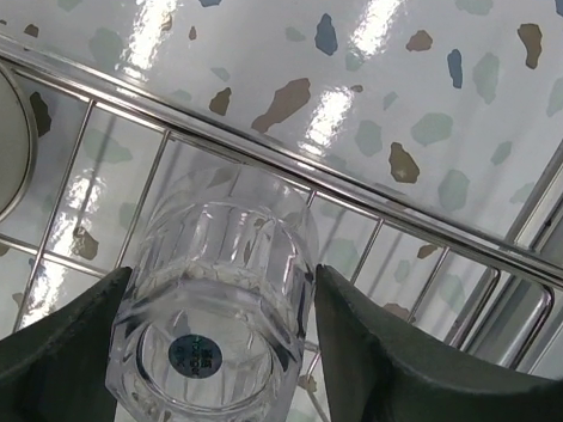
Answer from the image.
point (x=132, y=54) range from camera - 18.3 cm
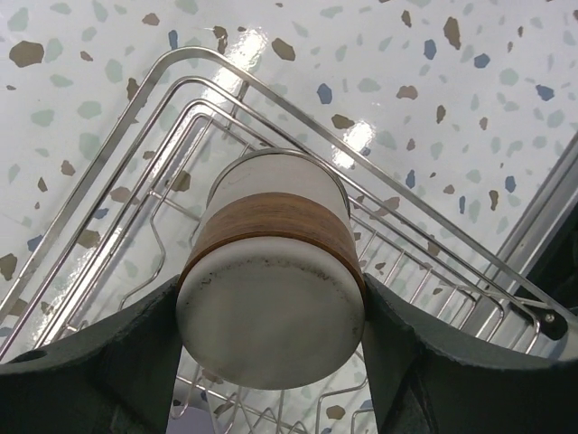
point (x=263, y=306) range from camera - 11.3 cm
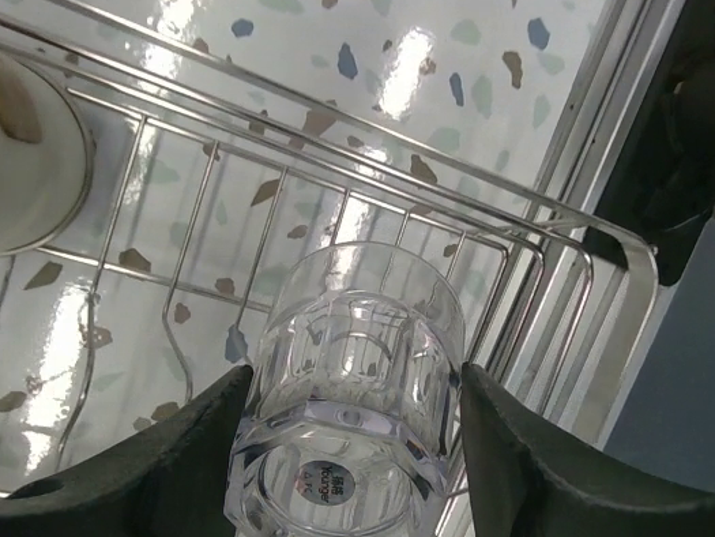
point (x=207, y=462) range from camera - 9.8 cm
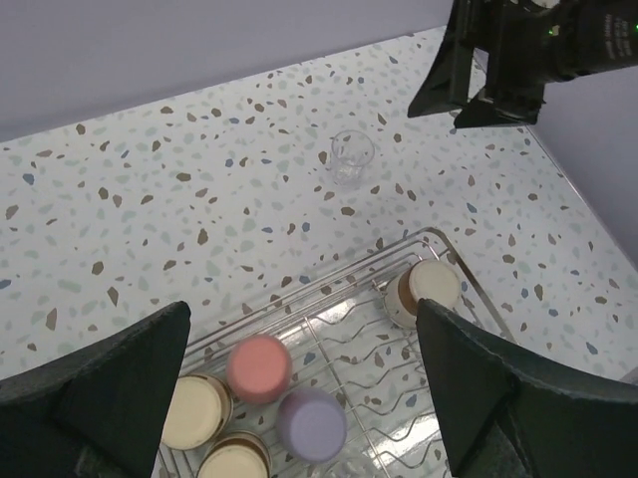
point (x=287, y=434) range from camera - 35.7 cm
